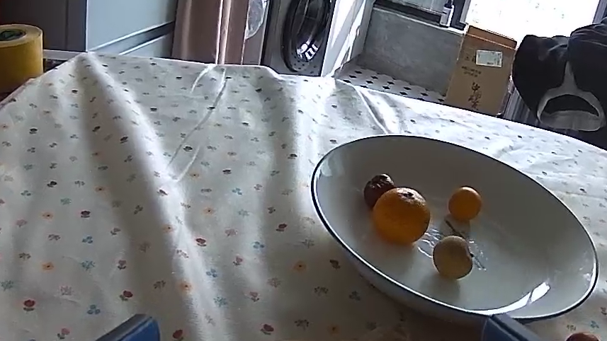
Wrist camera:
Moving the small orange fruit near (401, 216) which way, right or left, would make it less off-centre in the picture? left
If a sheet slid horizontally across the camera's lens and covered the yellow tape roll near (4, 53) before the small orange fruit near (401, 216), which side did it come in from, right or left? left
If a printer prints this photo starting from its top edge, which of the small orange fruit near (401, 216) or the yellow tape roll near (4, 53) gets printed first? the yellow tape roll
